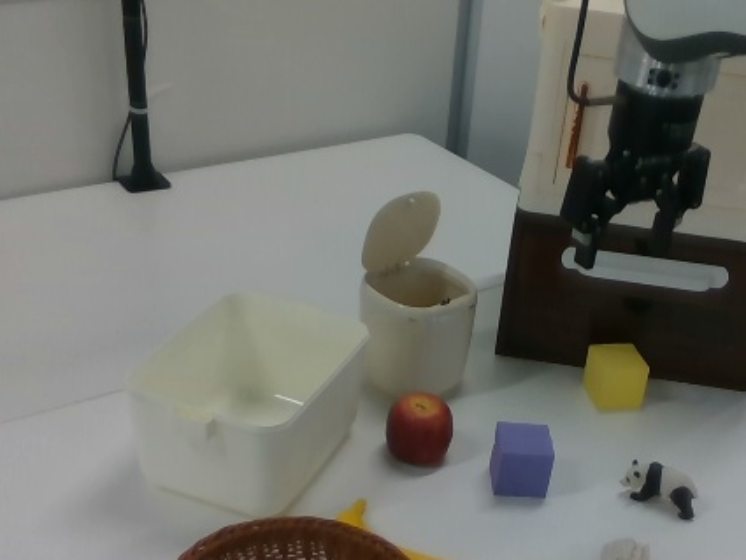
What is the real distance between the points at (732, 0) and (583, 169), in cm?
24.4
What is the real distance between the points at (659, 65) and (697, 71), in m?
0.03
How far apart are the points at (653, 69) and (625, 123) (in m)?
0.06
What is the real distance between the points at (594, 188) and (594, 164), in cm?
2.1
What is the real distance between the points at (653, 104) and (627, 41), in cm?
5.6
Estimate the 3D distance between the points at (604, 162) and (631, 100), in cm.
5.6
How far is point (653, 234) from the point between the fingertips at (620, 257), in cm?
4.6
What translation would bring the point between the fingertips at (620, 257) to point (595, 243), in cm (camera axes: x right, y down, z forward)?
-3.0, -0.7, -4.4
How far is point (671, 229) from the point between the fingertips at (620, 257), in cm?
5.5
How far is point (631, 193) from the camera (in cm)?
95.0
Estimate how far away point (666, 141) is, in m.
0.91
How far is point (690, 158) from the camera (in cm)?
98.4
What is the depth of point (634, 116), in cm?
90.9
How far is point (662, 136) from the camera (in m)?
0.91
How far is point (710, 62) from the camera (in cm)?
87.7
